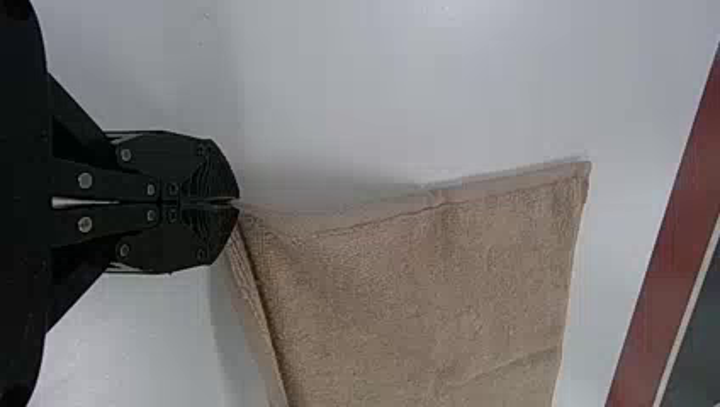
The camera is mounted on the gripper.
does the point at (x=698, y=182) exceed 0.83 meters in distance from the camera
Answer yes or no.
yes
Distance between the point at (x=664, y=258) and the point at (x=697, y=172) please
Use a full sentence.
Taking depth into account, the point at (x=664, y=258) and the point at (x=697, y=172) are 0.52 meters apart.
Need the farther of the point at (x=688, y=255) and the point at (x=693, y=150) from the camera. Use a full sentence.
Comparing the point at (x=688, y=255) with the point at (x=693, y=150), the object at greater depth is the point at (x=688, y=255).
